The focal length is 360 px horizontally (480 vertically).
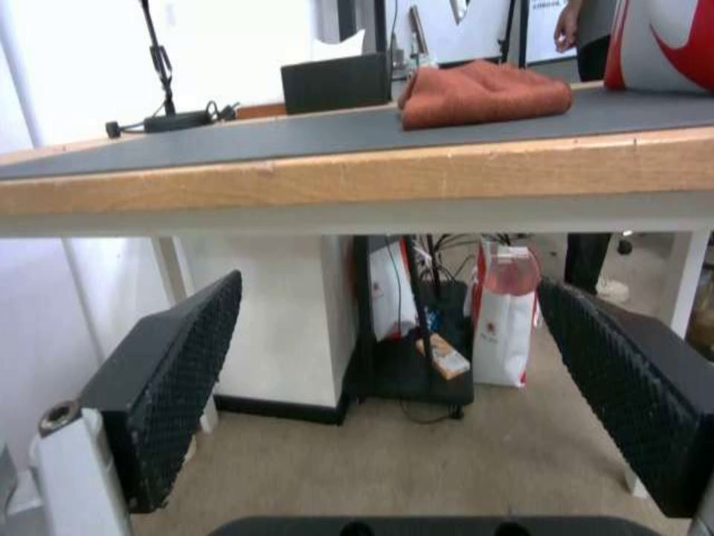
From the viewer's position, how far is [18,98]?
1.10 metres

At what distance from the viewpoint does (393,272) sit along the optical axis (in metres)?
1.19

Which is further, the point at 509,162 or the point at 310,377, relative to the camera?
the point at 310,377

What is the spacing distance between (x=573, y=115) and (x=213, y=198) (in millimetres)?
287

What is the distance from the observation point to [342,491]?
1.00 meters

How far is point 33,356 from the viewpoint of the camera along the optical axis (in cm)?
112.3

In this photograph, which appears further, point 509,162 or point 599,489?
point 599,489

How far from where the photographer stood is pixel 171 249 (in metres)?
1.06

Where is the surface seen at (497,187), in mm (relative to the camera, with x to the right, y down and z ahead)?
(85, -38, 222)

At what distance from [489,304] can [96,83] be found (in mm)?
1291

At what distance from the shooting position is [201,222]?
27.8cm

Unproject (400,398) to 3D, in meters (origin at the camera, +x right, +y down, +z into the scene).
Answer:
(0.139, 0.309, 1.167)

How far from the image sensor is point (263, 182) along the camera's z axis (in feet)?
0.81

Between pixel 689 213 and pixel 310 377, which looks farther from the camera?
pixel 310 377

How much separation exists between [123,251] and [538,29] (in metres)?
2.41

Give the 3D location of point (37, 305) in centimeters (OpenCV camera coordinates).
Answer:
(-99.8, 8.2, 112.9)

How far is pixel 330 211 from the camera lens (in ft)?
0.82

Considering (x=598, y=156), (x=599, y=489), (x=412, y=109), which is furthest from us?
(x=599, y=489)

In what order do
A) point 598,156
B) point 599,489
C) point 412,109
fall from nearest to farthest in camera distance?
point 598,156 → point 412,109 → point 599,489

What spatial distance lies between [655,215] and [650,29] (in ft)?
0.97

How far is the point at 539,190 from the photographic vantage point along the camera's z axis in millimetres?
217

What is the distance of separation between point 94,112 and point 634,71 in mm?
1312

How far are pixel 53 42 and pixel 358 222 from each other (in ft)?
4.21
